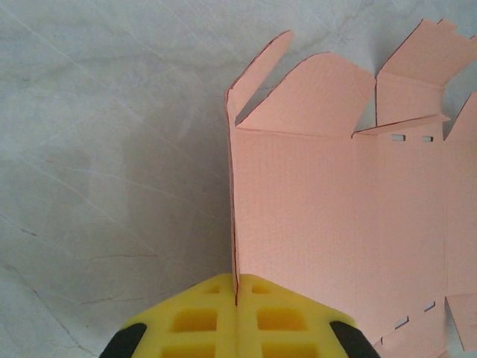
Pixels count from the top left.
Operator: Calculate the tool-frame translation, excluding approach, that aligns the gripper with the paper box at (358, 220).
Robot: Right by 7.8 centimeters / down by 3.2 centimeters.
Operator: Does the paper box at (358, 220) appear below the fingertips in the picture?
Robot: No.
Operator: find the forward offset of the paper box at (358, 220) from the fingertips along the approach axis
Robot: 8.7 centimeters.
